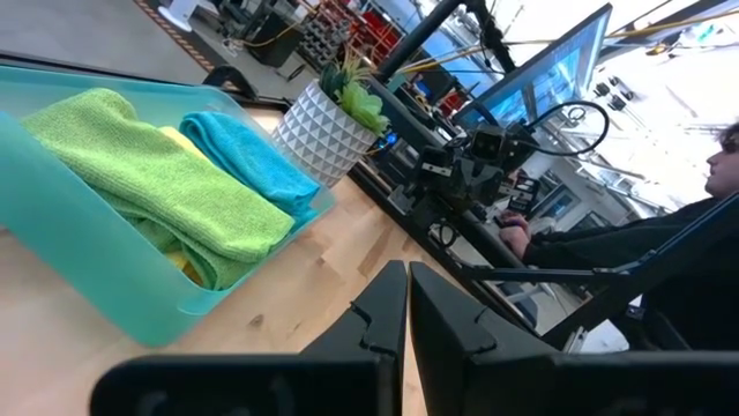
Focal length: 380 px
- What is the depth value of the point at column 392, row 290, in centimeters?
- 8.3 cm
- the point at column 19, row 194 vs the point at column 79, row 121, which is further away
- the point at column 79, row 121
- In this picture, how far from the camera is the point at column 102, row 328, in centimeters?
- 18.6 cm
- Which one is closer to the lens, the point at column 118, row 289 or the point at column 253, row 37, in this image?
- the point at column 118, row 289
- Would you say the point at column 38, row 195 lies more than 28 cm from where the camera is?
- no
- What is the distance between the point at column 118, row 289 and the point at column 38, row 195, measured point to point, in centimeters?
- 5.9 cm
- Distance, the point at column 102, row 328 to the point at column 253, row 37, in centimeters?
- 368.4 cm
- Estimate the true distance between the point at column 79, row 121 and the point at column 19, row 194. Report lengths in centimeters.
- 7.7 cm
